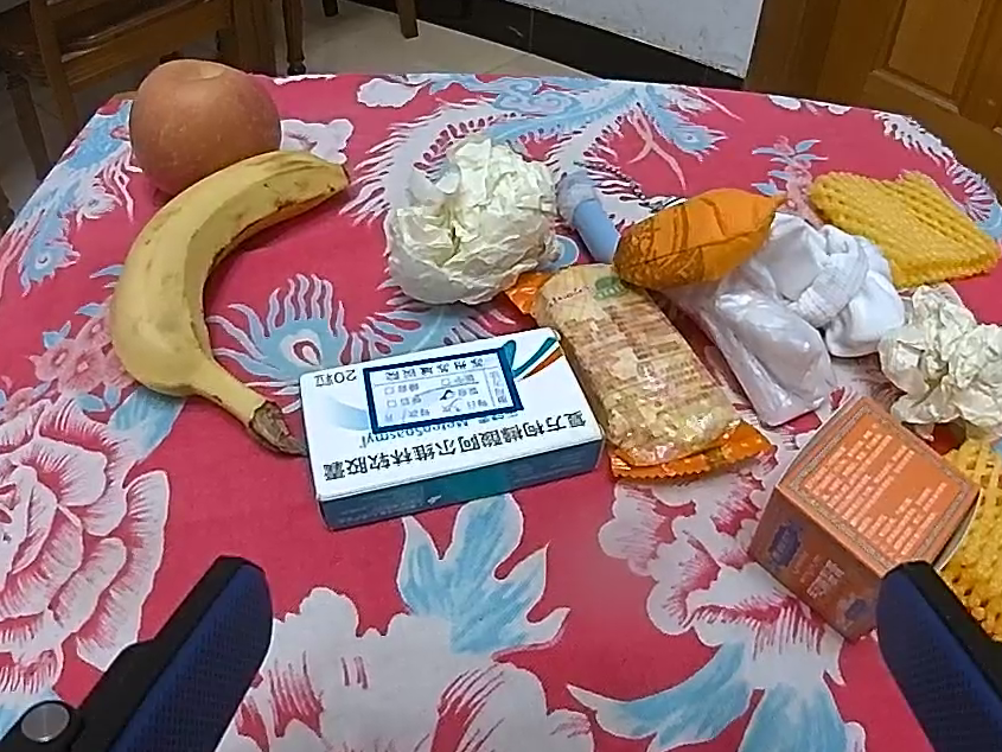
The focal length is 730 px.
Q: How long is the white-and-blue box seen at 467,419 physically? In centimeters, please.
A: About 8.7 centimeters.
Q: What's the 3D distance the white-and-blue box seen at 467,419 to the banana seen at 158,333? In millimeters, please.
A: ~115 millimeters
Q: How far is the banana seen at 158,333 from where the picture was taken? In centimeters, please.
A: About 22.3 centimeters from the camera.
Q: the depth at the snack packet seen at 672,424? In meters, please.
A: Close to 0.232 meters.
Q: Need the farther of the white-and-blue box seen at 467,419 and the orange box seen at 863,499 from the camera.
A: My answer is the white-and-blue box.
